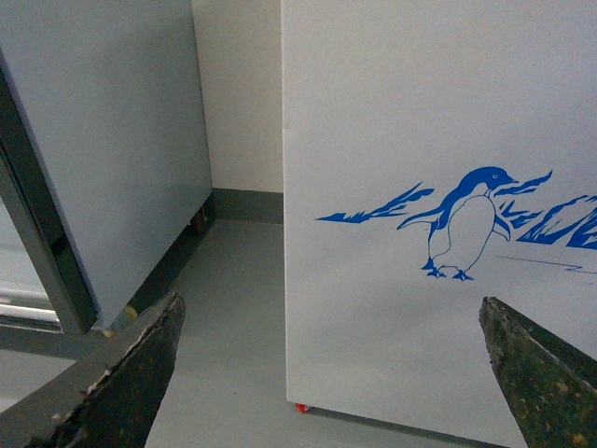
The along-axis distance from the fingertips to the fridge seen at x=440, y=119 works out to 241 millimeters.
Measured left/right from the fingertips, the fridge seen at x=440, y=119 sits 112 millimeters to the right.
